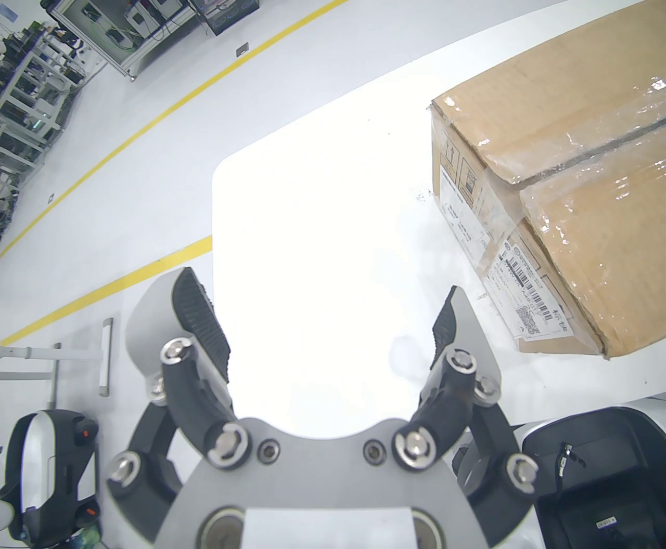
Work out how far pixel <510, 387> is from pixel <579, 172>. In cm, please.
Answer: 23.5
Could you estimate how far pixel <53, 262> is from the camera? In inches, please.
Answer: 82.5
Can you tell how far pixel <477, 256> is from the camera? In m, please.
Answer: 0.278
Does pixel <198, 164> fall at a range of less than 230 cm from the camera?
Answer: Yes
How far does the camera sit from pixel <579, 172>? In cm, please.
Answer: 14.8
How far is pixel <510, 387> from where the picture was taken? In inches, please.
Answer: 10.7
